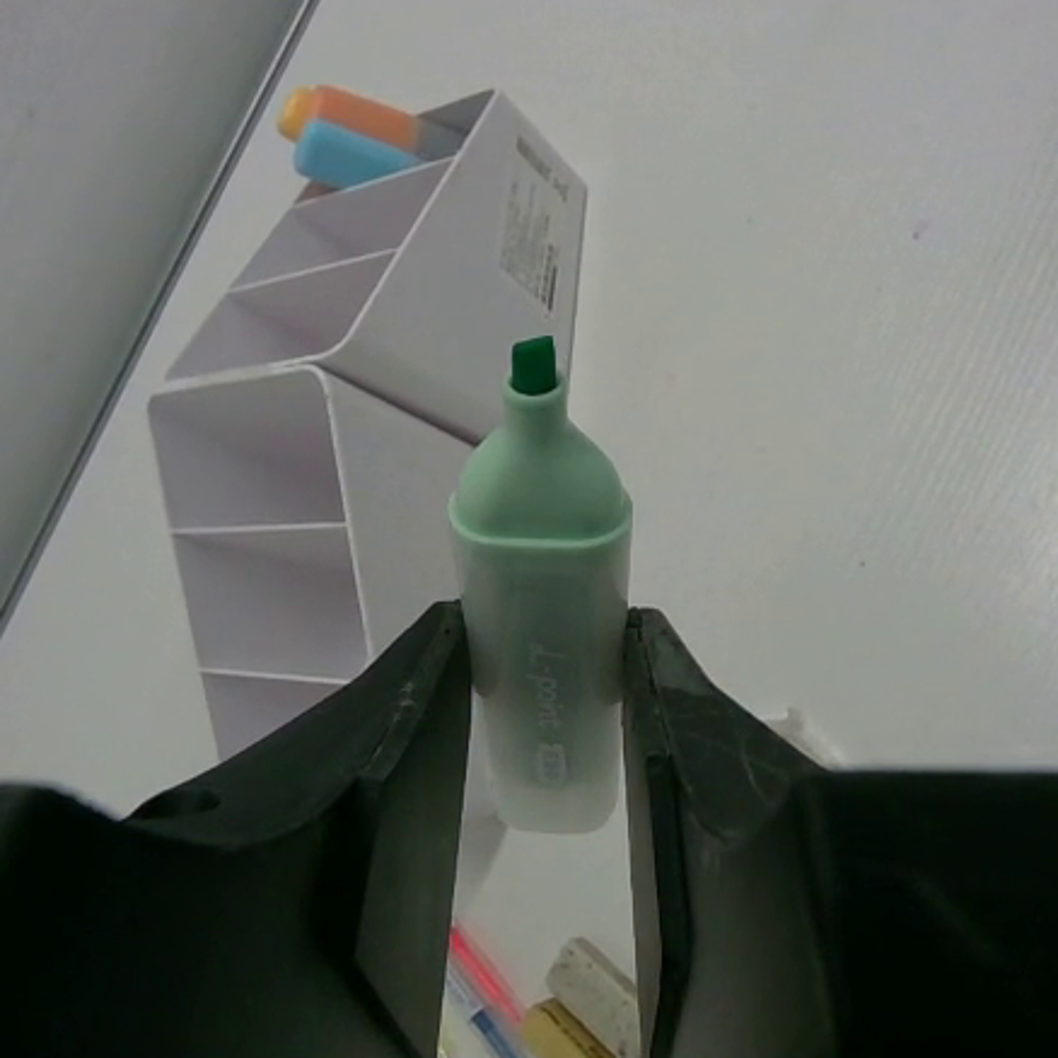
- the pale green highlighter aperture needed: 0.9 in
